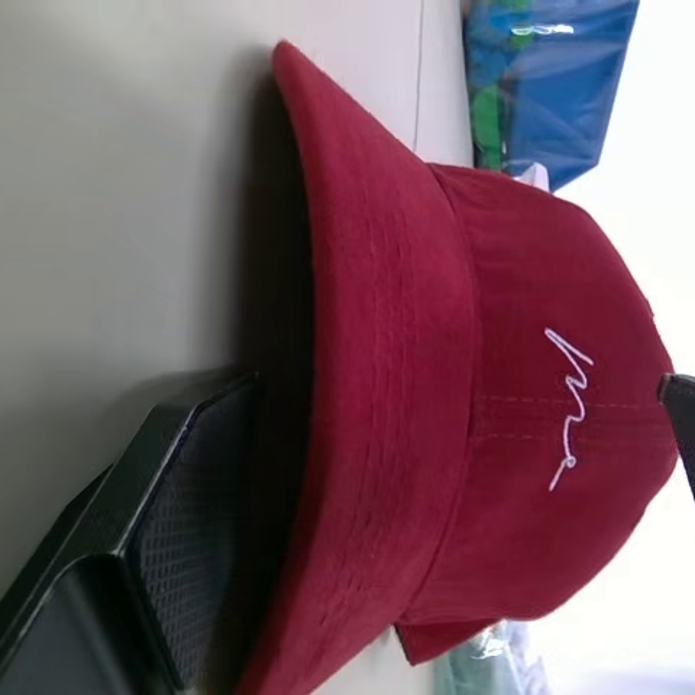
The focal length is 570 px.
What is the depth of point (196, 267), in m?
0.099
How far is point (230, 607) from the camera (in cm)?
7.6
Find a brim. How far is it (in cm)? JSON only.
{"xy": [396, 332], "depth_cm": 9.6}
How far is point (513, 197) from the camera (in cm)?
18.1
